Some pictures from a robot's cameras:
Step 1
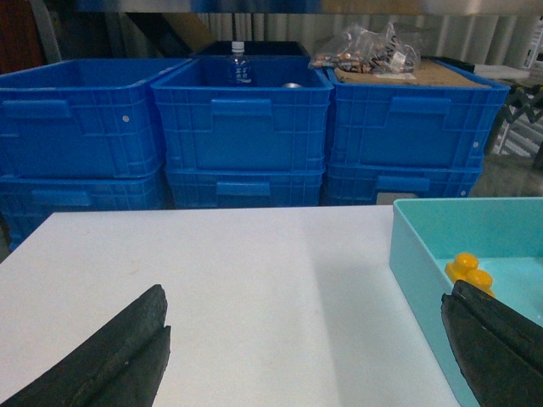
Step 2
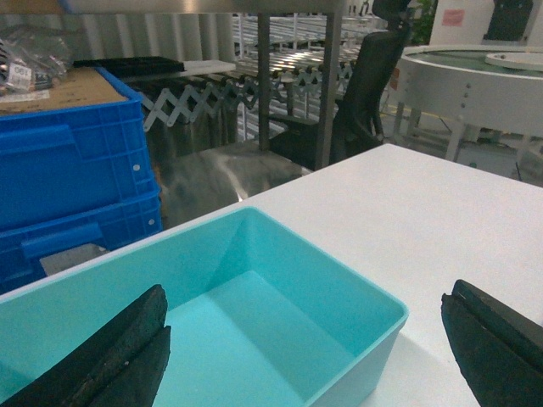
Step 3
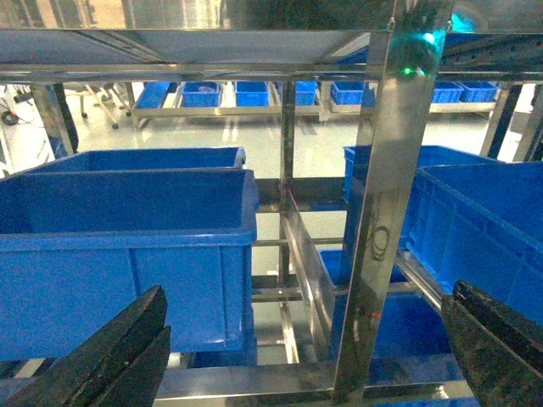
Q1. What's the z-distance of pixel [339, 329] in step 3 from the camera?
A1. 36.9 cm

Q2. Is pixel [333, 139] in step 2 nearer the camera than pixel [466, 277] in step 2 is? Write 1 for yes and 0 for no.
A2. 0

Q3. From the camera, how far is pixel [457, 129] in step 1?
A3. 64.6 cm

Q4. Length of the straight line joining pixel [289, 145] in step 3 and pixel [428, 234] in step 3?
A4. 52.3 cm

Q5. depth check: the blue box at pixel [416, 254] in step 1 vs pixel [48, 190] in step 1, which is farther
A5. pixel [48, 190] in step 1

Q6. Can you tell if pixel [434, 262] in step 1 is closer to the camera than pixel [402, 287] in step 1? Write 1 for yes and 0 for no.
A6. 1

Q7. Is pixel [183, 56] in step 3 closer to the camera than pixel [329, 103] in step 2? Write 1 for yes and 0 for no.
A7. 1

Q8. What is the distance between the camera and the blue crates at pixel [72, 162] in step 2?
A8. 49.6 cm

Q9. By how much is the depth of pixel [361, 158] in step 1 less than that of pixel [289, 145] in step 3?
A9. 32.5 cm

